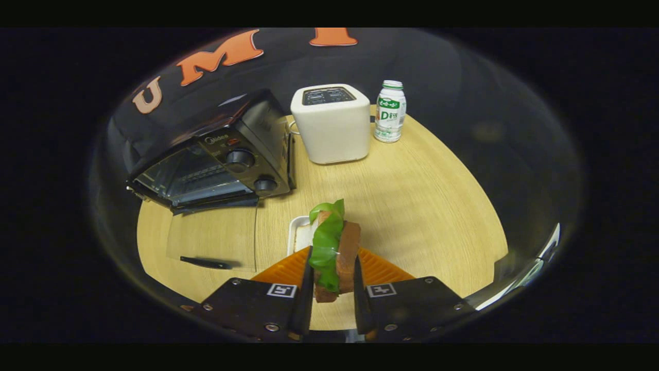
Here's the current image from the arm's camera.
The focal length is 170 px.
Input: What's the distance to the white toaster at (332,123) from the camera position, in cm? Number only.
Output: 24.2
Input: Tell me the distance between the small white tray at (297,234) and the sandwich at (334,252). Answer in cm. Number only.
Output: 15.8
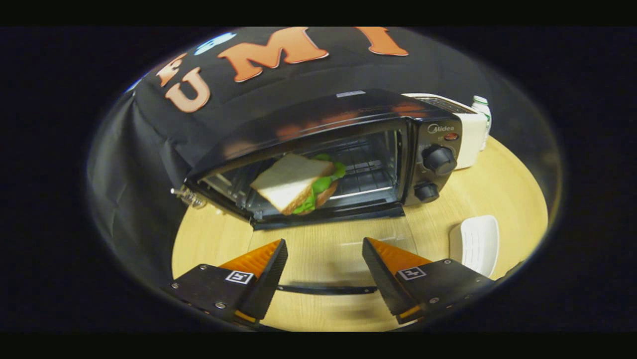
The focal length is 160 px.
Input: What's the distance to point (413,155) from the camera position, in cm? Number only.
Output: 14.3
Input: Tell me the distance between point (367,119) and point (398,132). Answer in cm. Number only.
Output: 3.4
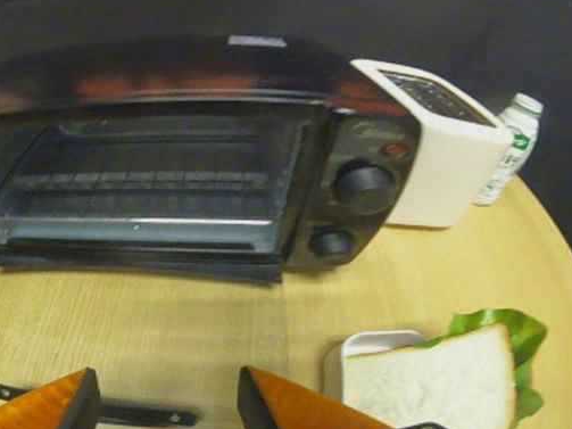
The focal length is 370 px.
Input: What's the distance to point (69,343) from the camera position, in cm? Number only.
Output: 25.4
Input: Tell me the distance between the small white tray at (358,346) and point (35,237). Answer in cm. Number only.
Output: 30.0
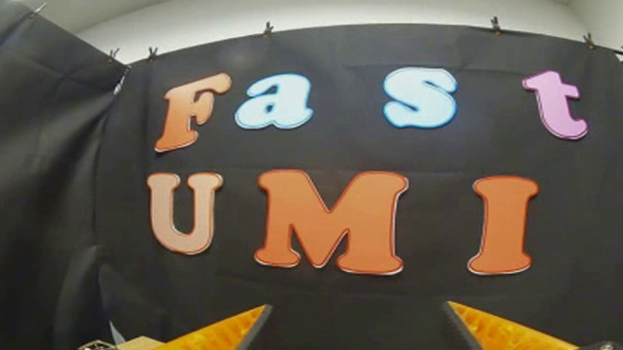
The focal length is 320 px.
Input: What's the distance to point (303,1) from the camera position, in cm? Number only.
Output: 162.4
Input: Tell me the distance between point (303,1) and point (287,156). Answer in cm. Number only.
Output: 141.9
